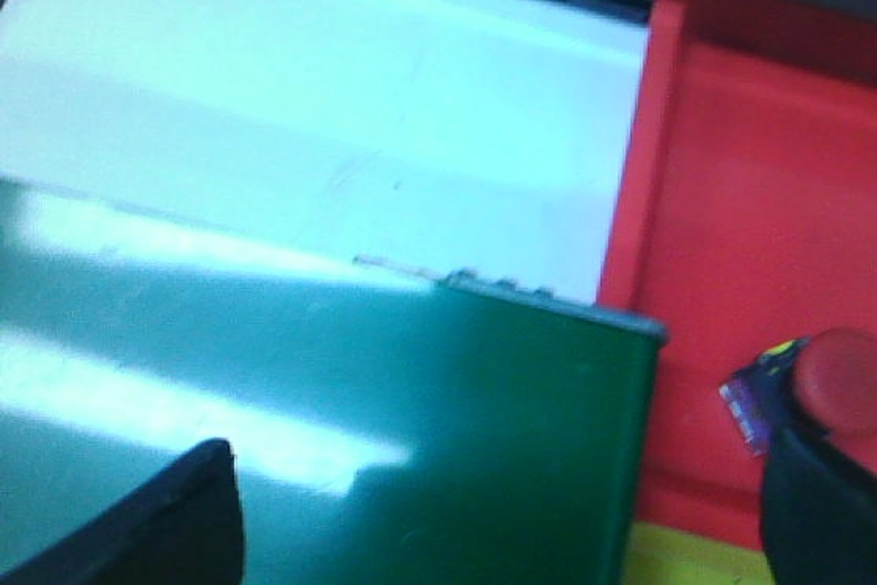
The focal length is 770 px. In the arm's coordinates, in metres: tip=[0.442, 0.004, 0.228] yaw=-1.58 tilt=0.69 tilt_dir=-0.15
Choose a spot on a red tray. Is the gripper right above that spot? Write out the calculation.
Red tray: pixel (814, 181)
Going straight down, the gripper lands at: (468, 519)
Offset right in the image ≈ 0.168 m
Offset up in the image ≈ 0.151 m
Image right, in the arm's axes = (cos(yaw), sin(yaw)) = (cos(-1.58), sin(-1.58)) = (-0.009, -1.000)
Image up, in the arm's axes = (-sin(yaw), cos(yaw)) = (1.000, -0.009)
Move = offset right × image right + offset up × image up = 0.168 × (-0.009, -1.000) + 0.151 × (1.000, -0.009) = (0.149, -0.169) m
New position = tip + move = (0.442, 0.004) + (0.149, -0.169) = (0.591, -0.165) m
Length of the move = √(0.149² + (-0.169)²) = 0.225 m
Lined up (within 0.02 m)? 0.225 ≥ 0.02, so no
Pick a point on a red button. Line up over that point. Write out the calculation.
Red button: pixel (851, 384)
Going straight down, the gripper lands at: (468, 519)
Offset right in the image ≈ 0.129 m
Offset up in the image ≈ 0.041 m
Image right, in the arm's axes = (cos(yaw), sin(yaw)) = (cos(-1.58), sin(-1.58)) = (-0.009, -1.000)
Image up, in the arm's axes = (-sin(yaw), cos(yaw)) = (1.000, -0.009)
Move = offset right × image right + offset up × image up = 0.129 × (-0.009, -1.000) + 0.041 × (1.000, -0.009) = (0.040, -0.129) m
New position = tip + move = (0.442, 0.004) + (0.040, -0.129) = (0.482, -0.125) m
Length of the move = √(0.040² + (-0.129)²) = 0.135 m
Lined up already (within 0.02 m)? 0.135 ≥ 0.02, so no
